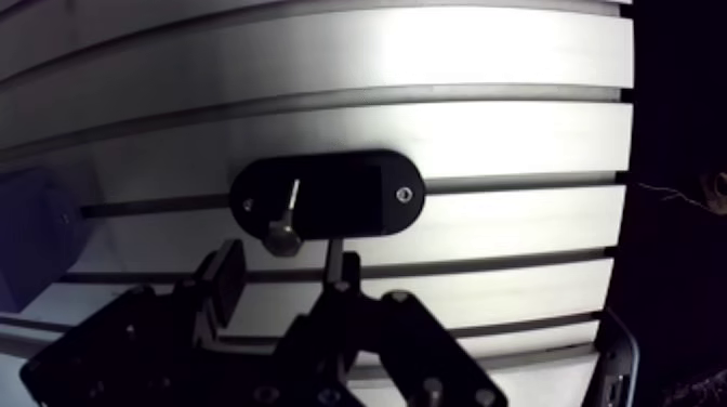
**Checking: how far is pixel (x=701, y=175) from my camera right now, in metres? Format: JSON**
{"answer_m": 1.141}

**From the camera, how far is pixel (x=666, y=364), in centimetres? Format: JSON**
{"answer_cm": 148.1}

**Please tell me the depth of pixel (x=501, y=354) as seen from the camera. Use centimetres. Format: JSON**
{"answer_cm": 26.2}

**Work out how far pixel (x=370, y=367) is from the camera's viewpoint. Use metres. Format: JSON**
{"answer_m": 0.268}

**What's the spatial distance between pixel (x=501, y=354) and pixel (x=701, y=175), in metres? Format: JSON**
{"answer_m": 1.480}

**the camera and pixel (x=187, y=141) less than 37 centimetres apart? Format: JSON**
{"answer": true}

